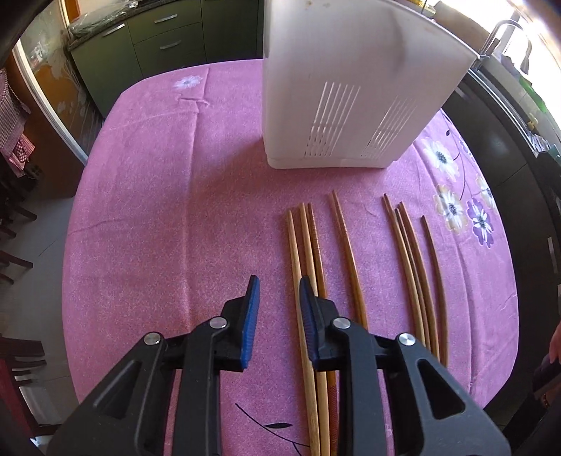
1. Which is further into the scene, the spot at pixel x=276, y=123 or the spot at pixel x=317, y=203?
spot at pixel x=317, y=203
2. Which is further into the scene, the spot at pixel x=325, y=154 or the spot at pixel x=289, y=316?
spot at pixel x=325, y=154
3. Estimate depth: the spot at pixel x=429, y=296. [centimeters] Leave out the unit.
15.3
